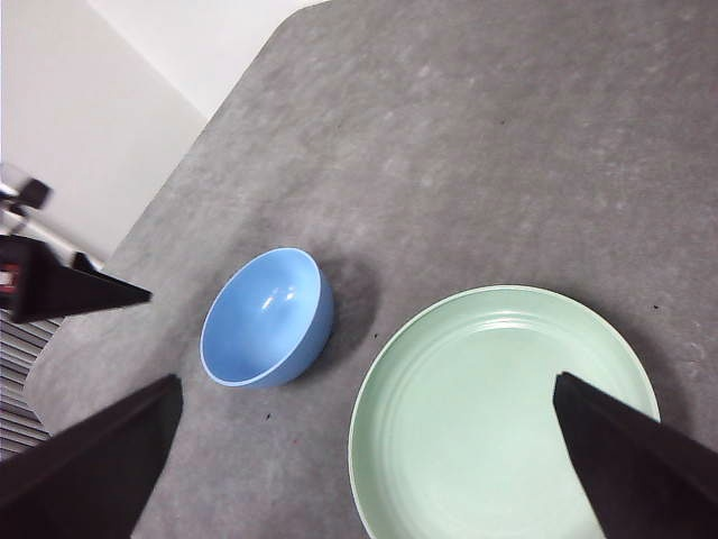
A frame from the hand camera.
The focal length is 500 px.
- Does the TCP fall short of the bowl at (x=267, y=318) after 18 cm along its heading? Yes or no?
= Yes
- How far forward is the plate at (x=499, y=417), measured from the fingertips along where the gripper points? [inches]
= 6.9
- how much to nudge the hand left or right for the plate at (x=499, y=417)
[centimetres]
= right 8.7
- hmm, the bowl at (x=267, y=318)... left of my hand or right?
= left
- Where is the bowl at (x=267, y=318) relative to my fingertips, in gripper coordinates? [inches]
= left 3.9, down 6.1 and forward 13.6
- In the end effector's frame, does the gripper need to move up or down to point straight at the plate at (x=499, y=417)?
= down
